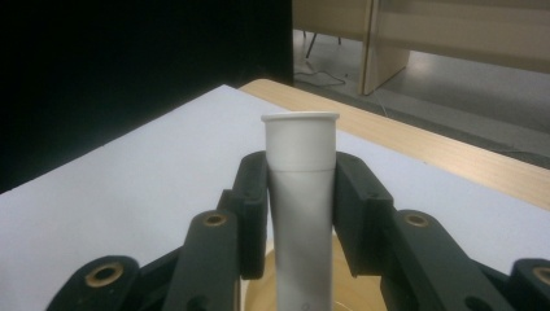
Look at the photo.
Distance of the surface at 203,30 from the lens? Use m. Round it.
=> It's 0.94 meters away.
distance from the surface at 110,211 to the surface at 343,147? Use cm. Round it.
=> About 31 centimeters apart.
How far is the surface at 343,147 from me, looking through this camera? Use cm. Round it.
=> Maybe 39 centimeters.
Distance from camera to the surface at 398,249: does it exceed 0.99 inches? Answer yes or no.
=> Yes
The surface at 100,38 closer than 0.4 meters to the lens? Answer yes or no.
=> No
